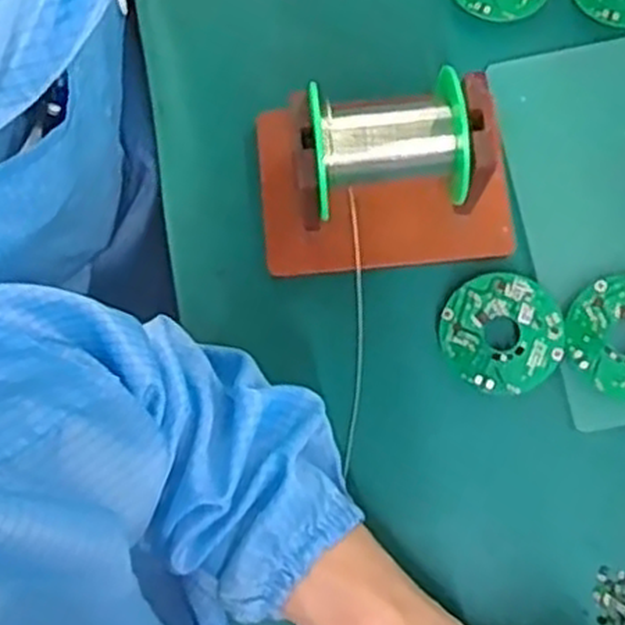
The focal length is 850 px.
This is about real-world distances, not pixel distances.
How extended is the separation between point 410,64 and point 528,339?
0.594ft

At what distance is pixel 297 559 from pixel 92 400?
0.125m

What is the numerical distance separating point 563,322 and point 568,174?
0.093 metres

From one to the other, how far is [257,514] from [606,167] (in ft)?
0.913

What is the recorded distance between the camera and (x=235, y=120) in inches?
19.82

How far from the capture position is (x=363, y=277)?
47.3 cm

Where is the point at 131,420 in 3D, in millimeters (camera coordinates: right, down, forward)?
(-78, 46, 365)

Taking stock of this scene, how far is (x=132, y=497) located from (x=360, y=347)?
0.171 m

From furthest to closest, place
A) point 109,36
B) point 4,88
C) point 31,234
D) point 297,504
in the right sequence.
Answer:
point 109,36 > point 31,234 > point 297,504 > point 4,88

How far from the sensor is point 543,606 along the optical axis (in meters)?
0.456

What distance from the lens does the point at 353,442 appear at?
18.46 inches

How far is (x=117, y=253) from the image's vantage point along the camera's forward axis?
57.1cm

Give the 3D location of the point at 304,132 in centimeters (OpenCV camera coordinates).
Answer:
(-0.4, -8.7, 40.7)

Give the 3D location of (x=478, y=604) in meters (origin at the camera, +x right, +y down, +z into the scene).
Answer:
(0.088, 0.155, 0.458)

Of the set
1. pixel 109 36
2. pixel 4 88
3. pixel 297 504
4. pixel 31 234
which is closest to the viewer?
pixel 4 88

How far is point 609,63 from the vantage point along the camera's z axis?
496 mm

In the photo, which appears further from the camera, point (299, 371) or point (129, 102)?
point (129, 102)

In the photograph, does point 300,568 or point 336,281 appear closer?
point 300,568

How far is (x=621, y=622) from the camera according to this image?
0.447m

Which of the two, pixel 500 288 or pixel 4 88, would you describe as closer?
pixel 4 88

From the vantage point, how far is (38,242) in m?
0.462

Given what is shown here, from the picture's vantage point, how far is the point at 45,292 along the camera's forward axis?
1.287 ft

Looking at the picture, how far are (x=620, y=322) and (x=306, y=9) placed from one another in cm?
26.1
